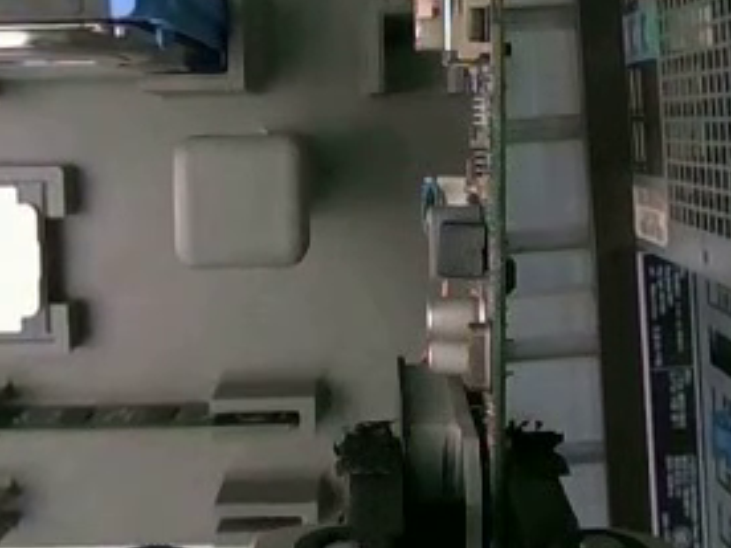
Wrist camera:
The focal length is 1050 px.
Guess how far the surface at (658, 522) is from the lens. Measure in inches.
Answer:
14.6 in
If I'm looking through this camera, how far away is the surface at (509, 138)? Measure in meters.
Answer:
0.370 m
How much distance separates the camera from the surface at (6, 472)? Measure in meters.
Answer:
0.383 m
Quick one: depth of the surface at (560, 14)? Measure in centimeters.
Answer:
36.2 cm
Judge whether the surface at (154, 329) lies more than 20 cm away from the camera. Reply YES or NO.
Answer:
YES
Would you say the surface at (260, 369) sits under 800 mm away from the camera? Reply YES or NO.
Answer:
YES
